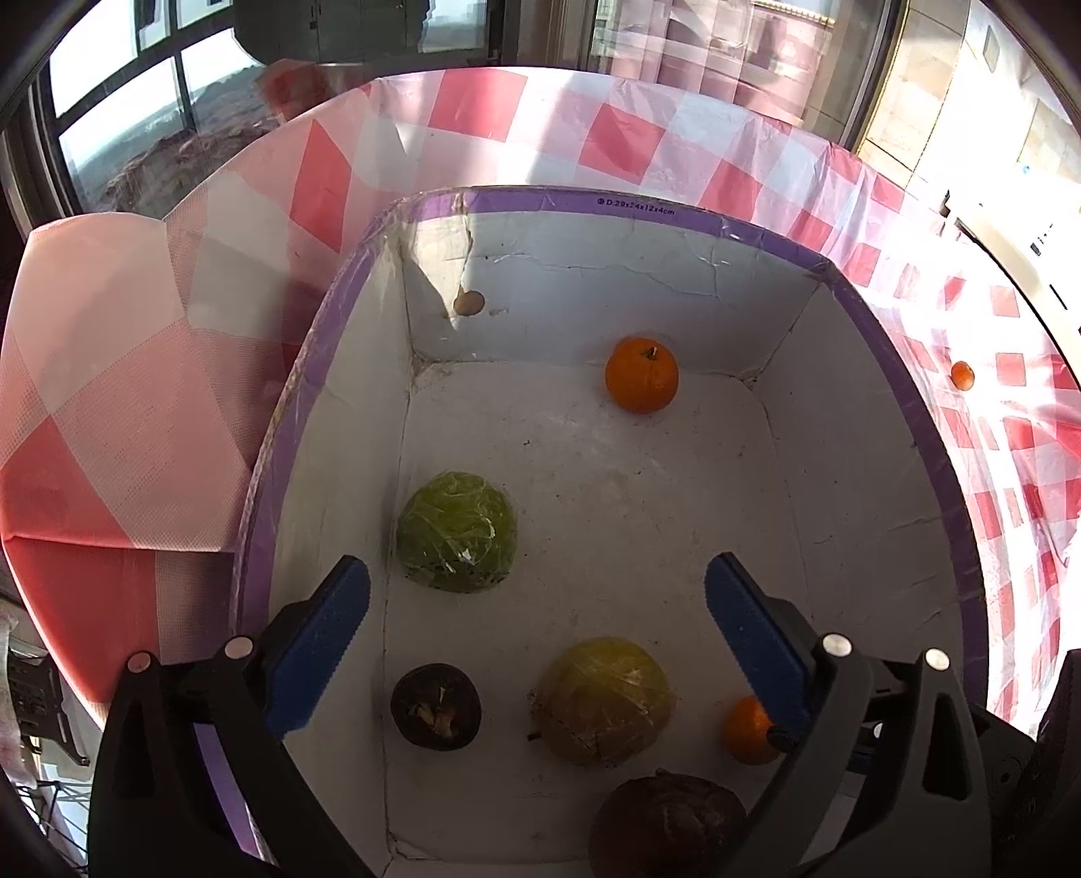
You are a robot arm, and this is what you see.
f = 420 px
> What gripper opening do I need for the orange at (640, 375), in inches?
About 1.7 inches.
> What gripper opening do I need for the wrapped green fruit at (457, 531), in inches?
About 2.2 inches.
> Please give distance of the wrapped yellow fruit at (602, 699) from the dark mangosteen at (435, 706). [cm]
Roughly 6.9 centimetres in a straight line.
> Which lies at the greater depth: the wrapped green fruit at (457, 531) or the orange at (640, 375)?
The orange is further.
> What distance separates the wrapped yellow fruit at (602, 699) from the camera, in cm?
Approximately 14.6 centimetres.
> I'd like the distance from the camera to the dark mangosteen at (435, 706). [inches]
Somewhere near 5.7 inches.
